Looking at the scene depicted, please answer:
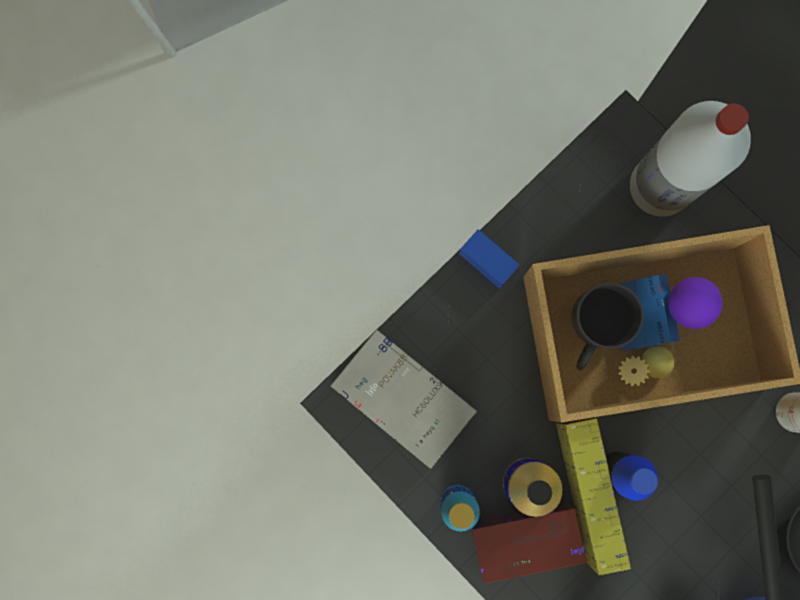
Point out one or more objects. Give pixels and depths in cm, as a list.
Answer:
- bottle [691, 157]: 104.4 cm
- gear [630, 375]: 121.8 cm

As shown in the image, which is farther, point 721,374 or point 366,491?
point 366,491

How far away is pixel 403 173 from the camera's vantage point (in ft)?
6.462

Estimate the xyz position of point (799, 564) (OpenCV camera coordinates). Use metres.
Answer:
(0.524, 0.347, 1.209)

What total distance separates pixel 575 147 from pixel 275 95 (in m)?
0.899

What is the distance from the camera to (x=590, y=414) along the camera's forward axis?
1.139 m

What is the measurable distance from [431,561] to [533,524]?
0.755m

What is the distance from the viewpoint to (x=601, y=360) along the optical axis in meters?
1.262

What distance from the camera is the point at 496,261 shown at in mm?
1238

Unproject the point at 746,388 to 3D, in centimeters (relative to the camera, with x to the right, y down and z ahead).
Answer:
(42.7, 10.9, 113.6)

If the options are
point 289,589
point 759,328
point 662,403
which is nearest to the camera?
point 662,403

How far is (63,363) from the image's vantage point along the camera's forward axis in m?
1.949

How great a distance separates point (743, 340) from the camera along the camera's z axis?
1258 millimetres

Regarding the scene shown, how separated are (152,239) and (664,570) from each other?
125.2cm

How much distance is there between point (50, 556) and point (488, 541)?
1.133 meters

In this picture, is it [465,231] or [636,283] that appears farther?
[465,231]

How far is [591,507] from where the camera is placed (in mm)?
1155

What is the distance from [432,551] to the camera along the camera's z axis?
188.1 centimetres
